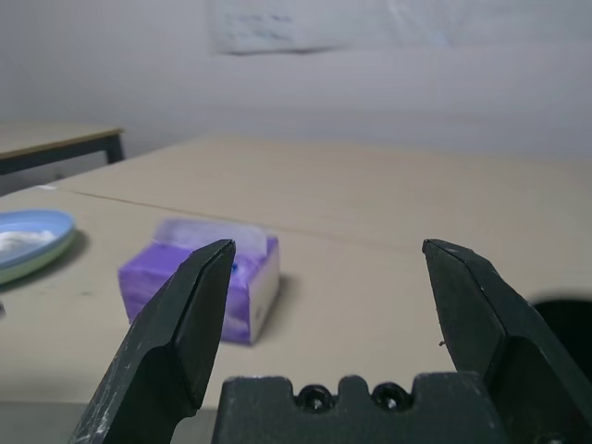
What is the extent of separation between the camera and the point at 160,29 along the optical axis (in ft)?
5.093

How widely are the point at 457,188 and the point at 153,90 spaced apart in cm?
148.4

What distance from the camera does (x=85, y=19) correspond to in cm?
166.0

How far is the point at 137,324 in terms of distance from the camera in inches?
3.21

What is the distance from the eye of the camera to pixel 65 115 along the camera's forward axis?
192.3 centimetres

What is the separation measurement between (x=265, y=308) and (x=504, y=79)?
122.6 cm

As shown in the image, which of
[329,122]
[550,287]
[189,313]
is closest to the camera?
[189,313]

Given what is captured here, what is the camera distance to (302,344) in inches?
12.35

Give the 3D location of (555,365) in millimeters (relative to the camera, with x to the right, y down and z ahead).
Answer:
(51, 27, 69)

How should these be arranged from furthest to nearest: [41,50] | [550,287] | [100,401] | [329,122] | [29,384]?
1. [41,50]
2. [329,122]
3. [550,287]
4. [29,384]
5. [100,401]

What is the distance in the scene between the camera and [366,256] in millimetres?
453

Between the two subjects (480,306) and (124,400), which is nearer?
(124,400)

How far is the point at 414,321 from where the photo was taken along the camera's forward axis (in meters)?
0.338

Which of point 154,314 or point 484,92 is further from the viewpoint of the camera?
point 484,92

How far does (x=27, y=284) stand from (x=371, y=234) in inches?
16.79

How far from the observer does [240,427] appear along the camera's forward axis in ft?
0.184

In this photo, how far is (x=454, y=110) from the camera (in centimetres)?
125.7

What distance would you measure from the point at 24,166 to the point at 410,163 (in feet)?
3.946

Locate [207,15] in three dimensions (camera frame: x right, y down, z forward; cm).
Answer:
(-34.0, -84.3, 146.0)

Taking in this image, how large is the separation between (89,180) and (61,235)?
39.2 centimetres

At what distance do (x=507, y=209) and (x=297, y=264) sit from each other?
1.249ft

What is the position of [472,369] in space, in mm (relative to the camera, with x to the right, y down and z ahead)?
(44, 36, 89)
